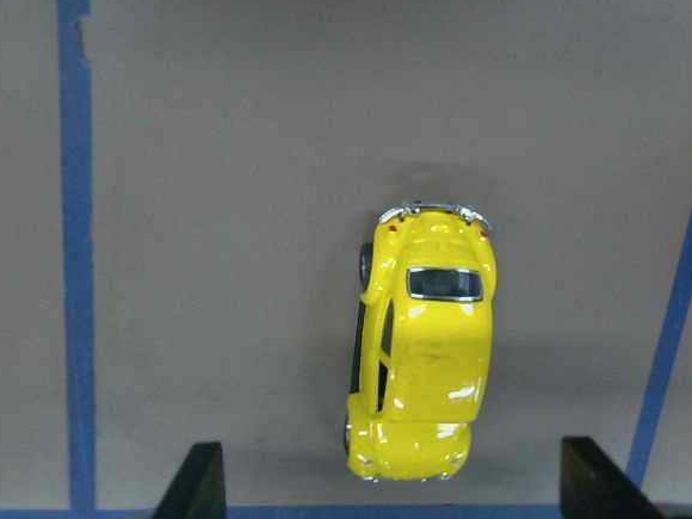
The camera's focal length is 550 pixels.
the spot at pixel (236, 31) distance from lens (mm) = 185
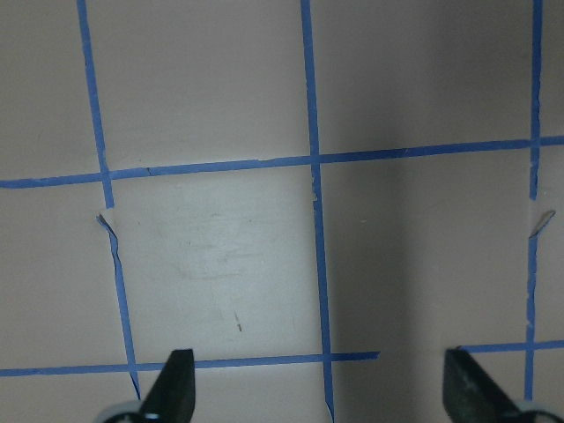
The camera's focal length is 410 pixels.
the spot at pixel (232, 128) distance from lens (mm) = 458
